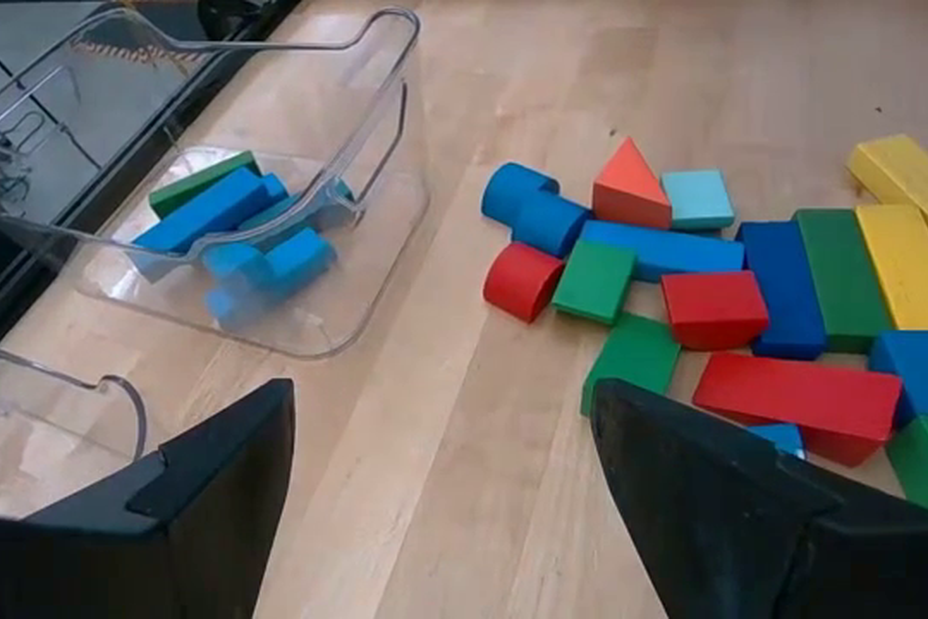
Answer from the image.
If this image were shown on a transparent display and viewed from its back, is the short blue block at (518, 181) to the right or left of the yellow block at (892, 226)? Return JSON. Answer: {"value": "right"}
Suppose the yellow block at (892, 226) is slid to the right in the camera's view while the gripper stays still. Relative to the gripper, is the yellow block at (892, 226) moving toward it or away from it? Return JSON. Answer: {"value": "away from it"}
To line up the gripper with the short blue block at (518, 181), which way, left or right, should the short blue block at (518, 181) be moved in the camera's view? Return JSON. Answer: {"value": "left"}
